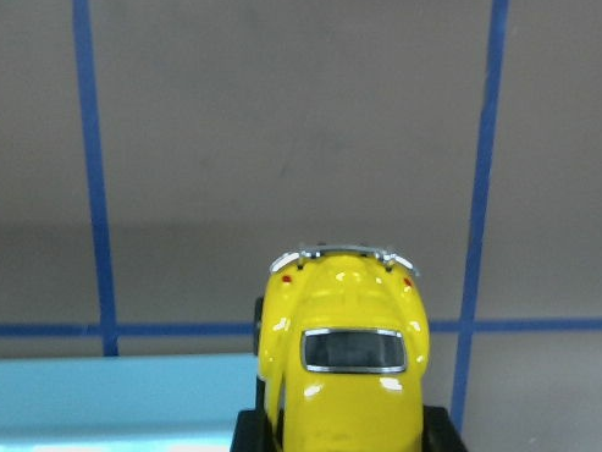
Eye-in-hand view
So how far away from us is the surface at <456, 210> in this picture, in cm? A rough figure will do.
36 cm
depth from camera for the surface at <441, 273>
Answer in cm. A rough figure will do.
37 cm
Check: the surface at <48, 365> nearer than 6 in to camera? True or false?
False
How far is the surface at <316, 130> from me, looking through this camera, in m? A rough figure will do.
0.34 m
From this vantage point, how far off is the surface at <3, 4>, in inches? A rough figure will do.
12 in
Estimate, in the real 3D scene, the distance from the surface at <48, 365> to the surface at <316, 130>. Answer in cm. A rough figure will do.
23 cm
